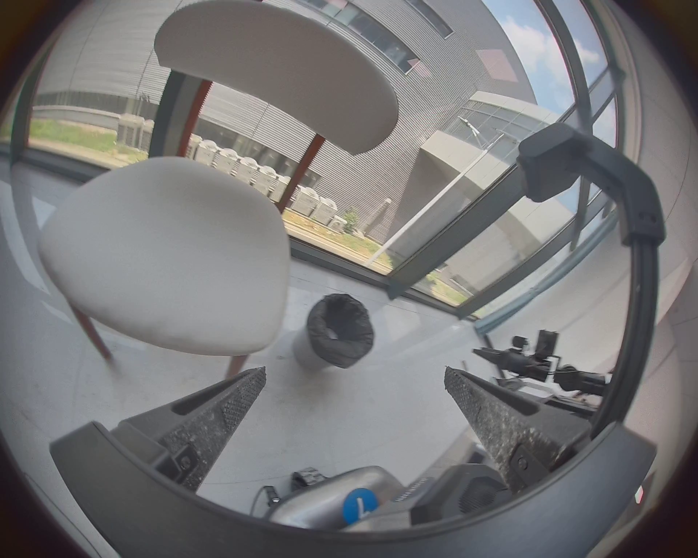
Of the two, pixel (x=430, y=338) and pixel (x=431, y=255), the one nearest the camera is pixel (x=431, y=255).
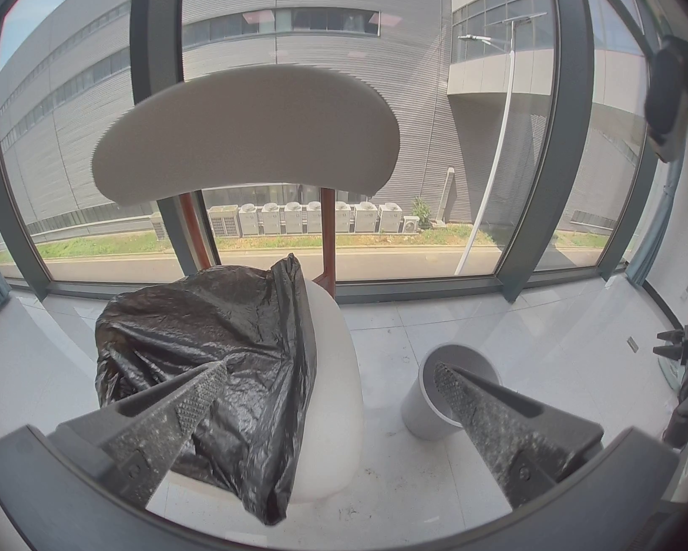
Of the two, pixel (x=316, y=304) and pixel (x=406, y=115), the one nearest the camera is pixel (x=316, y=304).
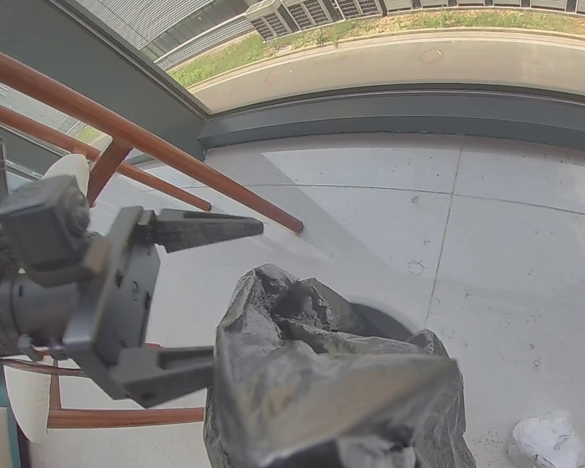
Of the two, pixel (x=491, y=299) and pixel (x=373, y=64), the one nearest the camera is pixel (x=491, y=299).
